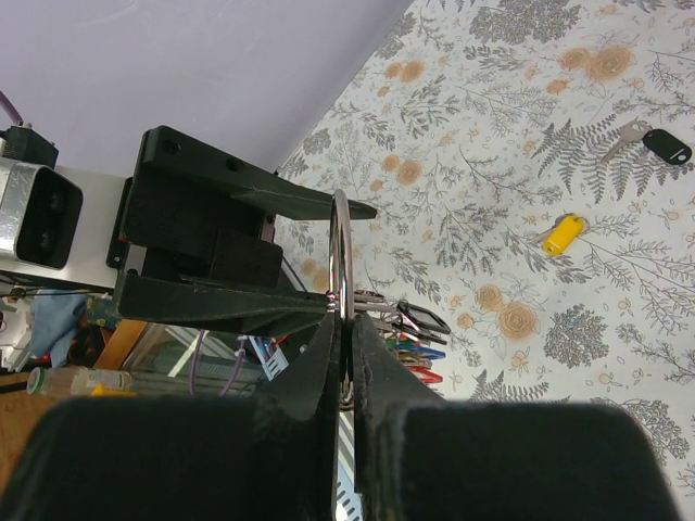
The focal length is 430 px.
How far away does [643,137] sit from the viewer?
43.3 centimetres

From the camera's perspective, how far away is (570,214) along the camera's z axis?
0.46 m

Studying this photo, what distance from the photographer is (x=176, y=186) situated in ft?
0.74

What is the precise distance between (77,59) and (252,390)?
0.54m

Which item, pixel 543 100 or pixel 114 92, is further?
pixel 114 92

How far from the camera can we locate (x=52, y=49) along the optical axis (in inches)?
22.42

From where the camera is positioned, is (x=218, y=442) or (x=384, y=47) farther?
(x=384, y=47)

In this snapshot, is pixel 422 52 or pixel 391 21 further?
pixel 391 21

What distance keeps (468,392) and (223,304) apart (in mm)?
336

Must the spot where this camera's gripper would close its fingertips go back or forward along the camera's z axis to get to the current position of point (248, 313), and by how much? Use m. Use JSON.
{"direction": "forward", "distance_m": 0.068}

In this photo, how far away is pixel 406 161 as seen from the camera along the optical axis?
2.017ft

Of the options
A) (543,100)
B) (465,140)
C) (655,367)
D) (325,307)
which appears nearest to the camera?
(325,307)

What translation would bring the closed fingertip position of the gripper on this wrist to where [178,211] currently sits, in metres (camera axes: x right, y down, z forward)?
(-0.091, -0.048, 0.077)

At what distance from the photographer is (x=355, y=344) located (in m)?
0.11

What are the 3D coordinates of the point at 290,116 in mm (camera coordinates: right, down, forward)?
(-116, -284, 808)

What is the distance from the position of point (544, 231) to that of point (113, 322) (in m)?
0.85

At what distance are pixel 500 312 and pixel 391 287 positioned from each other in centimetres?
14.8

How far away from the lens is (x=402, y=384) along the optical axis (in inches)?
3.27

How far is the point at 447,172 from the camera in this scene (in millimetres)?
566

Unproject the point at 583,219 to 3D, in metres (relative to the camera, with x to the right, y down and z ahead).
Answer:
(0.245, -0.048, 0.446)

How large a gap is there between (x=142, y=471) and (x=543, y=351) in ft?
1.50

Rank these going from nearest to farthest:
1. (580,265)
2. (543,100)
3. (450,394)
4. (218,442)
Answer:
(218,442)
(580,265)
(450,394)
(543,100)

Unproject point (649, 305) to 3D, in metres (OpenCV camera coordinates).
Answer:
(0.276, 0.037, 0.388)

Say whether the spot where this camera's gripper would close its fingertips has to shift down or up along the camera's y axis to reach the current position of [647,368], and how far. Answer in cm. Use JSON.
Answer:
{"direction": "down", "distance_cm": 7.4}

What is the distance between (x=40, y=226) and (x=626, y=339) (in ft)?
1.48

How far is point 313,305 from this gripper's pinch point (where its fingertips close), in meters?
0.07

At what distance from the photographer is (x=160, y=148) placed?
21.1cm
